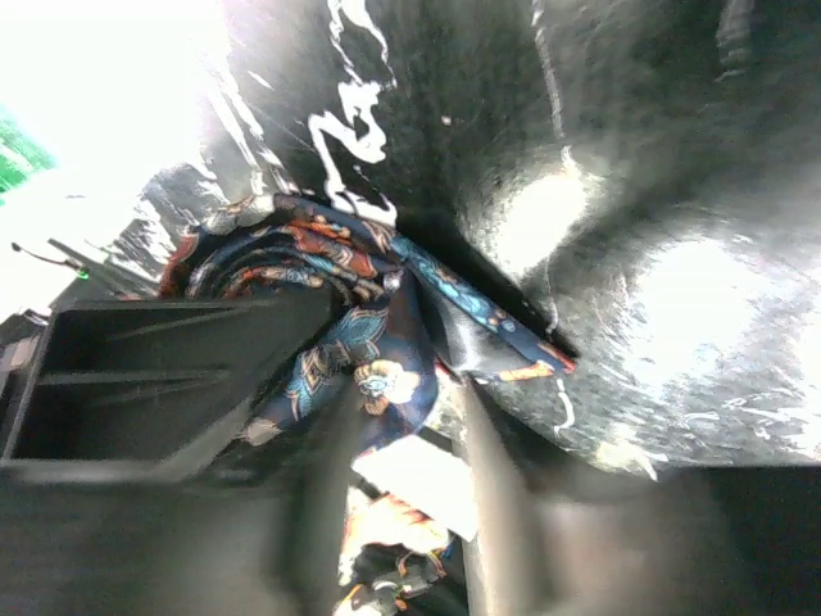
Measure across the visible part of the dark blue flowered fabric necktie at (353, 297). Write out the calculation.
Actual span: about 7.3 cm
Endpoints: (316, 203), (406, 432)
Apparent span = sqrt((406 - 316)^2 + (432 - 203)^2) = 246 px
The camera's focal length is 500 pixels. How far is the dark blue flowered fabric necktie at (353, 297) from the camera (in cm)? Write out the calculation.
Distance = focal length * actual span / apparent span = 500 * 7.3 / 246 = 14.8 cm
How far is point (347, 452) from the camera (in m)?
0.124
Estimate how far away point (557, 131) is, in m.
0.081
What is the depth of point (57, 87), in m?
0.185
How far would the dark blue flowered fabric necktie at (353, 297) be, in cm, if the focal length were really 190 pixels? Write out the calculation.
Distance = focal length * actual span / apparent span = 190 * 7.3 / 246 = 5.6 cm
